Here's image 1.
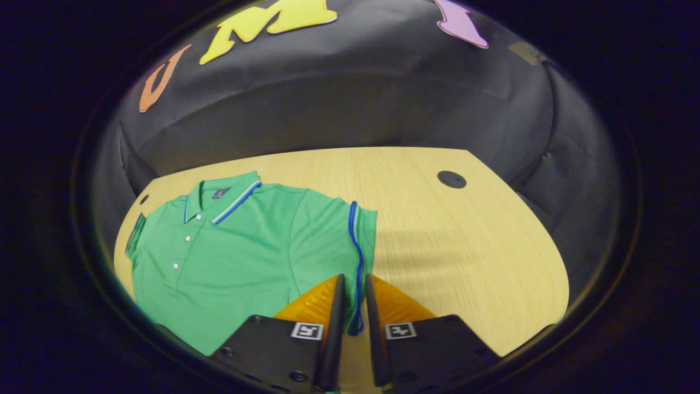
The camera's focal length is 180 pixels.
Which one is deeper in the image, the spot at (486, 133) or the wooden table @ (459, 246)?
the spot at (486, 133)
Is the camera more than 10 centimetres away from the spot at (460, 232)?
yes
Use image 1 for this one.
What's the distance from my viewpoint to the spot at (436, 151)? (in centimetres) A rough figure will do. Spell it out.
thirty-five centimetres
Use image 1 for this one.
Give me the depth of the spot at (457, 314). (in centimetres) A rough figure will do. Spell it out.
ten centimetres
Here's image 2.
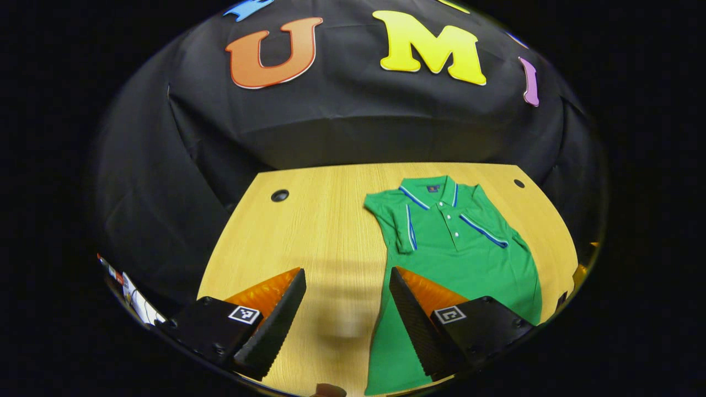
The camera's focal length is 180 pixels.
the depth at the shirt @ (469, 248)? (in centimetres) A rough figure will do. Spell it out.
twenty-eight centimetres
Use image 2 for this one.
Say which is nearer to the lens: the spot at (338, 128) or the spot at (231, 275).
the spot at (231, 275)
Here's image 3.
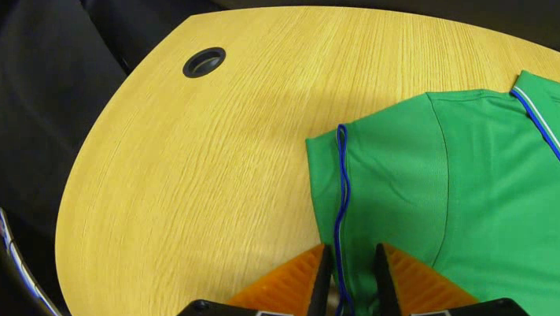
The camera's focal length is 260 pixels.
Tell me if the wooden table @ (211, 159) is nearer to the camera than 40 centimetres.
yes
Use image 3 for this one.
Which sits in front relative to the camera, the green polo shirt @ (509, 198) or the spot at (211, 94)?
the green polo shirt @ (509, 198)
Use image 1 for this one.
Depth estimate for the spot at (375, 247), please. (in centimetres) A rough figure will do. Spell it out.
seventeen centimetres
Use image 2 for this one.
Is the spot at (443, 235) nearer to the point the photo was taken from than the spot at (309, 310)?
no
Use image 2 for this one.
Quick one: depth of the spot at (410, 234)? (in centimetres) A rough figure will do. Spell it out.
thirty-two centimetres
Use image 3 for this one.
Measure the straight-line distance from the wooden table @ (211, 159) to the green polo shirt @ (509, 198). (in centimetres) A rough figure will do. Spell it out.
twenty-two centimetres
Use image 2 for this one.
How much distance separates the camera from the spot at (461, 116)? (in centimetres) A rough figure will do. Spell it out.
forty centimetres
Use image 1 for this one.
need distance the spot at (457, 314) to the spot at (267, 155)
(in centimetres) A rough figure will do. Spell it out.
forty-six centimetres
